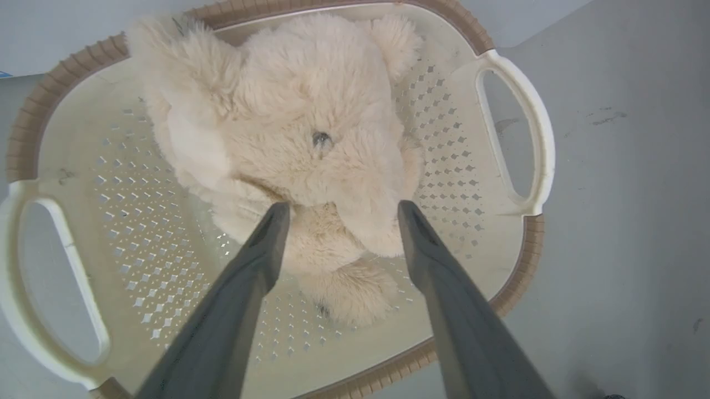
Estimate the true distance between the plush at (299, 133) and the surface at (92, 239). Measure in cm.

14.8

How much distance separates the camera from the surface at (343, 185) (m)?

0.154

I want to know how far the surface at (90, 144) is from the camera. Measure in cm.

15.8

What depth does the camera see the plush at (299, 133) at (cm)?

13.9

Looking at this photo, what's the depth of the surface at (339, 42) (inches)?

5.6

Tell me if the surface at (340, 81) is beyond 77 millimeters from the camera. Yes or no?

Yes.

